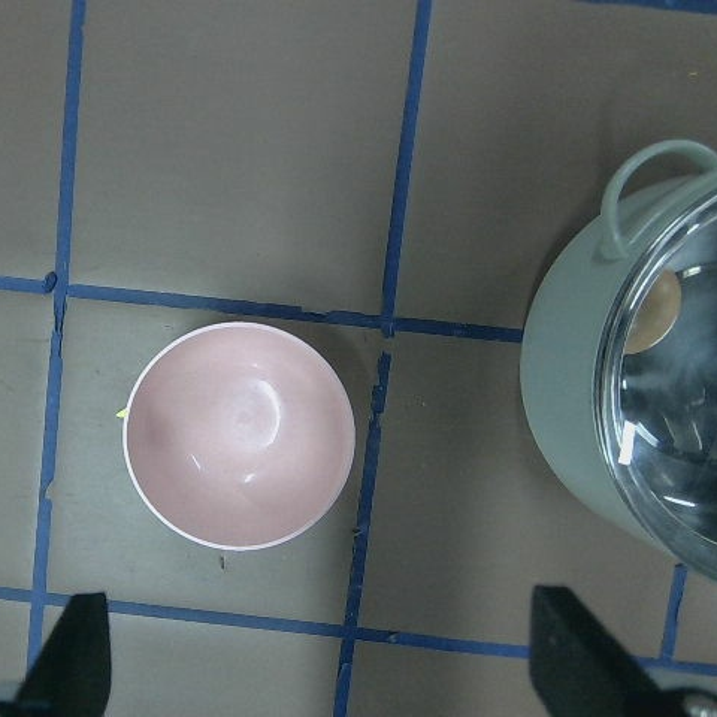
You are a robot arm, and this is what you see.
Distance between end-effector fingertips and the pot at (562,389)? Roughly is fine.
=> 0.31 m
